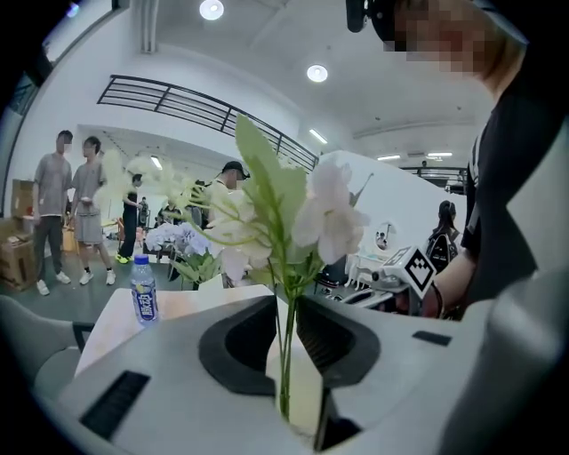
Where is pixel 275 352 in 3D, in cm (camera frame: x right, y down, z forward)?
(-3.3, 34.7, 29.6)

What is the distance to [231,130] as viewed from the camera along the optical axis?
8.446ft

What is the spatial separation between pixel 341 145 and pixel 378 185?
439.0 cm

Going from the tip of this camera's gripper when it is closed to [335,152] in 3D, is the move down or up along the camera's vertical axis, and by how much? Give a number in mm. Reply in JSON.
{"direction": "up", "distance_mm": 2450}

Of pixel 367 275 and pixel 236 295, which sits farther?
pixel 367 275

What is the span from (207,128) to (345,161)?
3.507 m

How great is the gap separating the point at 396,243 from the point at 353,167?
2.157 meters

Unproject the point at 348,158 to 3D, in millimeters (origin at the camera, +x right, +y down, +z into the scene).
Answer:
(1723, -1961, 3273)

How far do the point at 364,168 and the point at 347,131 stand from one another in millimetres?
3274

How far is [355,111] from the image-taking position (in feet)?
11.532

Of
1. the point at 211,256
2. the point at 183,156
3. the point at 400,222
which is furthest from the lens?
the point at 183,156

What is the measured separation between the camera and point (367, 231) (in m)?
2.635

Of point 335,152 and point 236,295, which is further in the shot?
point 335,152

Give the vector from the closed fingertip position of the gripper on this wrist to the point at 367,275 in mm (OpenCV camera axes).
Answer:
(1558, 858, 2182)

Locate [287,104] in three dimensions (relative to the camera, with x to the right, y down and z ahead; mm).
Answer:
(25, -4079, 3432)

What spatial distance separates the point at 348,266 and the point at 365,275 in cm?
38.8

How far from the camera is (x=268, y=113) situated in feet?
10.113

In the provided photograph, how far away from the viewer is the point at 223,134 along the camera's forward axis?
7.814 feet

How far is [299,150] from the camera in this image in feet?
12.744

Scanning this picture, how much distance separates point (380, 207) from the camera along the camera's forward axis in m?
2.492

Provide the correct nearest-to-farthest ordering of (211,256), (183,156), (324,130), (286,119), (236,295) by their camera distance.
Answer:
1. (211,256)
2. (236,295)
3. (183,156)
4. (286,119)
5. (324,130)

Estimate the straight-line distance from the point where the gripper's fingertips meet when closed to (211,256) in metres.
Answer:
0.237

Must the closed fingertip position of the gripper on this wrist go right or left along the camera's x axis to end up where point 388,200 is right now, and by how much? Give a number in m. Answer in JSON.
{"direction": "right", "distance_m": 2.116}

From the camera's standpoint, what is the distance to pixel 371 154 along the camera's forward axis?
5619mm

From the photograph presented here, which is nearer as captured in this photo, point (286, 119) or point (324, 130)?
point (286, 119)

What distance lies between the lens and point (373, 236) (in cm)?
252.3

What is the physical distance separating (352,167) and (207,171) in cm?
449.1
